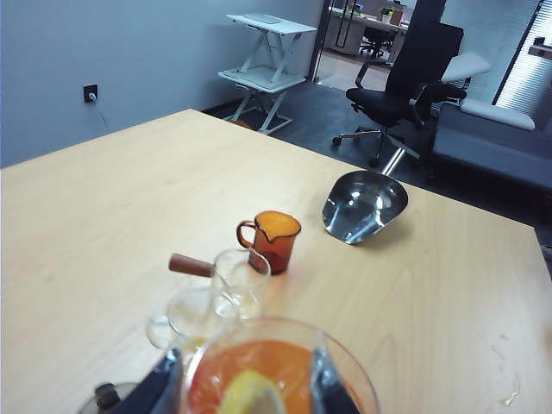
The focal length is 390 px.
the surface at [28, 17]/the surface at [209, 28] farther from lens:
surface at [209, 28]
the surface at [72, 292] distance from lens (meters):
0.41
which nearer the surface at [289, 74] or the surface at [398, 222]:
surface at [398, 222]
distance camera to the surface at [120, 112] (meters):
2.35
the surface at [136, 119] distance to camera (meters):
2.50
